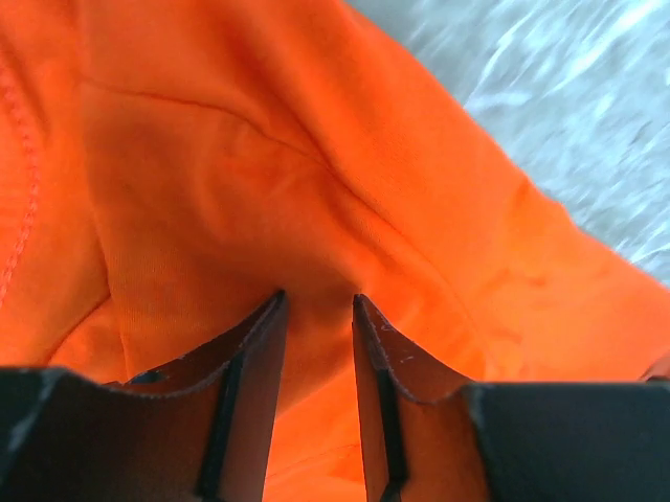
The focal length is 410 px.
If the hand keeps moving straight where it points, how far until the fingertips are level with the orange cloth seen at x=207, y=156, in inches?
Around 0.7 in.
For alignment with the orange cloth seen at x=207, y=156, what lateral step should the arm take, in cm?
Left by 3.1 cm.
